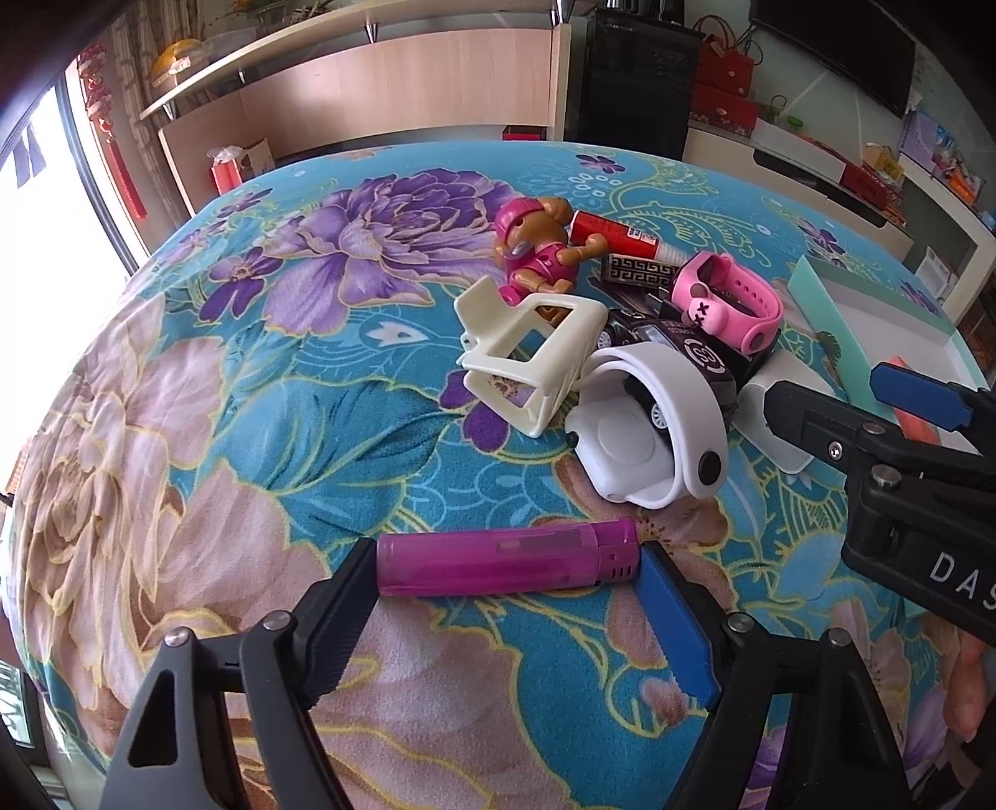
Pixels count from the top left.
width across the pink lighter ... 0.02 m
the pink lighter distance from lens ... 0.11 m
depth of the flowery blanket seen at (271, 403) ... 0.15 m
